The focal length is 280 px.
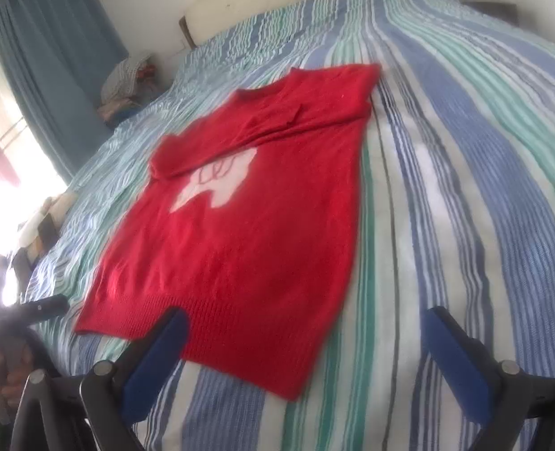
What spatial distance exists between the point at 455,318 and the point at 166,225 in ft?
1.004

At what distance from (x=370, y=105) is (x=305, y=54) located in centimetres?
47.3

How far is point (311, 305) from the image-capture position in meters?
0.163

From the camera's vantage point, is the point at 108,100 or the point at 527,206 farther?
the point at 108,100

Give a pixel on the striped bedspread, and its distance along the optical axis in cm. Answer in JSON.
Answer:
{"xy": [503, 189], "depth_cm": 15.2}

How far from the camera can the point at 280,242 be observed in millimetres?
208

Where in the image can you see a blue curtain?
(54, 46)

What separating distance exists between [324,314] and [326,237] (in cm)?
5.7

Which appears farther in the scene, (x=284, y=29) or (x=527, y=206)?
(x=284, y=29)

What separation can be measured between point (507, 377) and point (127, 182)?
0.639 m

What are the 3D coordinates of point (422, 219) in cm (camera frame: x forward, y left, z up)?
(17.3, -10.0, 0.4)

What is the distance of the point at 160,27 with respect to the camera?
1.662 metres

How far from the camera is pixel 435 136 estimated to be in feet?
0.728

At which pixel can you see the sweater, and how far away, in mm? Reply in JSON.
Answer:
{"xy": [247, 225], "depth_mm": 239}

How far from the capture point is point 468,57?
0.963 feet

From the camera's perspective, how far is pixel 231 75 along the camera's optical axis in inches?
35.46

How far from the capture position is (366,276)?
16.5 cm

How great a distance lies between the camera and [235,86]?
692 millimetres

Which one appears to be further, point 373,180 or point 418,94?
point 418,94

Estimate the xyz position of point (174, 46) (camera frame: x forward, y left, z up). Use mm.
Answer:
(1789, 873, 1447)
